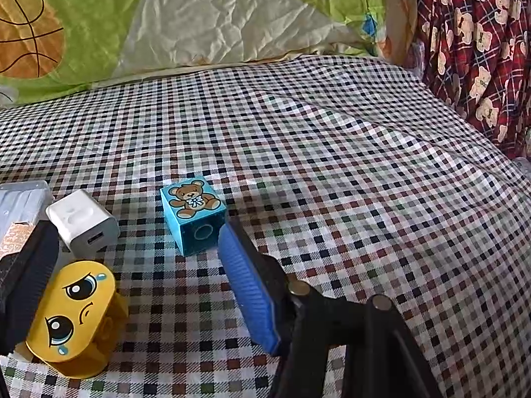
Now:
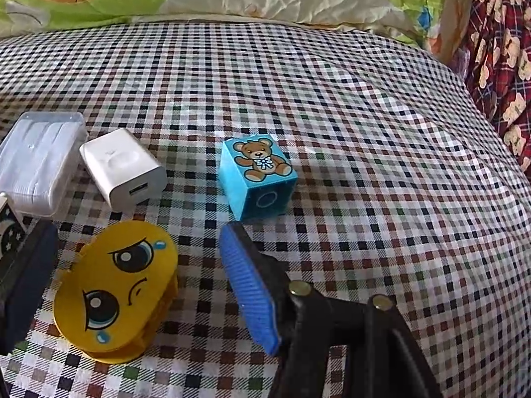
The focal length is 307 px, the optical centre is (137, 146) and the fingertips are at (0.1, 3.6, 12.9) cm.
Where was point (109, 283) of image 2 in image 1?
[65, 310]
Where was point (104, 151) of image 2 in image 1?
[65, 210]
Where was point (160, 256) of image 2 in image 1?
[102, 285]
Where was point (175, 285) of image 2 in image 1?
[124, 310]
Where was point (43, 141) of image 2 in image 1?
[16, 207]
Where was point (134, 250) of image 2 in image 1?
[81, 283]
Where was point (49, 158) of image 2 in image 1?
[21, 220]
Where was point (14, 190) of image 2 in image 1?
out of view
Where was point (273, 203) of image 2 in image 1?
[211, 234]
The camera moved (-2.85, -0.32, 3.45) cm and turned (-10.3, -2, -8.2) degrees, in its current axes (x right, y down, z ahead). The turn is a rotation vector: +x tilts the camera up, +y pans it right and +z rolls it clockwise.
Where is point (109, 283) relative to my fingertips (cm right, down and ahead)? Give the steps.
Same point in image 1: (65, 310)
Lens distortion: too large to triangulate
Depth: about 11.3 cm
Right of the camera: about -1.1 cm
Down from the camera: about 5.5 cm
Offset = (right, down, depth) - fingertips = (-1.1, 5.5, 11.3) - (0.1, 3.6, 12.9) = (-1.2, 1.9, -1.6) cm
Would closing now pinch that exact spot? maybe
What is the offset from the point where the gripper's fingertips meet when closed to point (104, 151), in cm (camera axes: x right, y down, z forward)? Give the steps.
Same point in image 1: (65, 210)
Lens distortion: too large to triangulate
Depth: about 18.8 cm
Right of the camera = (x - centre x) * depth / focal length = (104 - 137) * 18.8 / 307 = -2.0 cm
Down from the camera = (y - centre y) * depth / focal length = (151 - 146) * 18.8 / 307 = 0.3 cm
Offset = (right, down, depth) - fingertips = (-2.0, 0.3, 18.8) - (0.1, 3.6, 12.9) = (-2.1, -3.3, 5.9) cm
Would closing now pinch that exact spot? no
